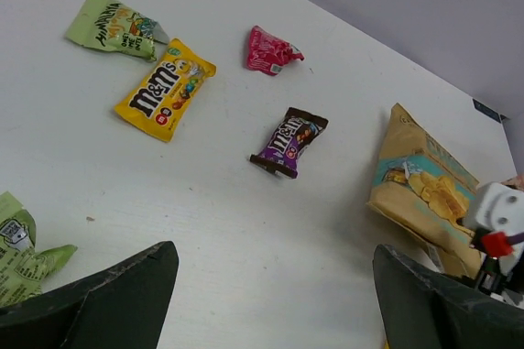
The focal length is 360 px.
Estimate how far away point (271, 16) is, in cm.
58.1
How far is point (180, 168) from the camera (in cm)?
40.3
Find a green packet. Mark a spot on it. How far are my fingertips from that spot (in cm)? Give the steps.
Where the fingertips would meet: at (273, 251), depth ≈ 14.9 cm
Green packet: at (106, 26), depth ≈ 40.3 cm
Ahead = object depth - fingertip depth = 40.3 - 14.9 = 25.4 cm
Right of the fingertips ≈ -19.8 cm
Down from the fingertips ≈ -22.6 cm
Straight-line distance = √(ahead² + right² + down²) = √(25.4² + (-19.8)² + (-22.6)²) = 39.3 cm
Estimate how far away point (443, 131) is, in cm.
73.7
